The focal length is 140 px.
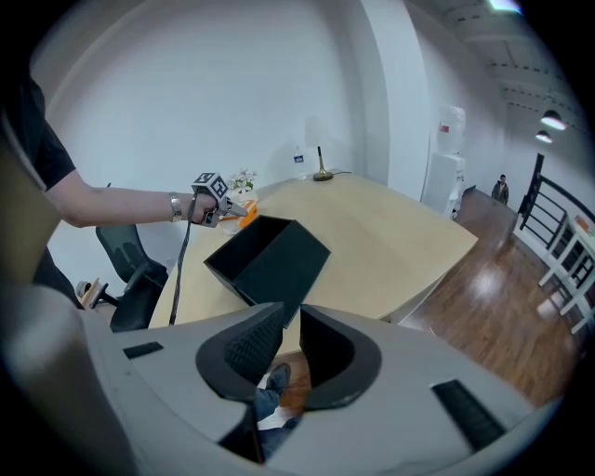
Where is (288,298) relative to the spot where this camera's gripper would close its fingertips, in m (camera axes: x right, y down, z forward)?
(-0.011, 0.065, 0.149)

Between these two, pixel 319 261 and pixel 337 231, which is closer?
pixel 319 261

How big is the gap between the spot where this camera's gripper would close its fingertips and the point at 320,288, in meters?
0.194

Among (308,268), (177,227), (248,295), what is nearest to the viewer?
(248,295)

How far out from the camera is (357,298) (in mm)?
249

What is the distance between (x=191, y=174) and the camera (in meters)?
0.778

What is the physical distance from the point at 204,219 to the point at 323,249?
340 mm

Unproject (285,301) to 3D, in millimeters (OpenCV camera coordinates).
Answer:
(-23, 122, 251)

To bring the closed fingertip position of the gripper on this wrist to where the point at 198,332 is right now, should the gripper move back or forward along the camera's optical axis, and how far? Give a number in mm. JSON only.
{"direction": "back", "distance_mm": 50}

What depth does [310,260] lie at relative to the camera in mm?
314

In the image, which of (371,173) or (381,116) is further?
(371,173)

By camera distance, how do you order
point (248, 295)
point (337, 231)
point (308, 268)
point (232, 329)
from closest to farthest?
1. point (232, 329)
2. point (248, 295)
3. point (308, 268)
4. point (337, 231)

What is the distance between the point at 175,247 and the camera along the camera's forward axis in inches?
40.42

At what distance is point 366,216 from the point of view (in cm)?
45.1

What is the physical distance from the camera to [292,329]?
229 mm

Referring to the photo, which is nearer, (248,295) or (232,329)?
(232,329)

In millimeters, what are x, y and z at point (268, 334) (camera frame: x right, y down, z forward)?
(-20, 66, 83)

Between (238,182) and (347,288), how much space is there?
64.8 cm

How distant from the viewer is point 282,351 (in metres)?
0.199

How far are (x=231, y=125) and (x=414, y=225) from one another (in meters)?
1.072

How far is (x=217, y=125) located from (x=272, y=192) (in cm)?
57.7

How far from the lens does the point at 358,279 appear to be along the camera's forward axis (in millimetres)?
282

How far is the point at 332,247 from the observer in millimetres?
372

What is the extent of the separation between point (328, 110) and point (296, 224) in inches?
37.90

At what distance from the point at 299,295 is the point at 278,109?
1028mm

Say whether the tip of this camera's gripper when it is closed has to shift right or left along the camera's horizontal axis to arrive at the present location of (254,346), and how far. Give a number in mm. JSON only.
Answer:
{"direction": "left", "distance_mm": 19}

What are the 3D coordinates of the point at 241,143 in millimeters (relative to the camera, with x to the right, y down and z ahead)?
(-364, -602, 771)
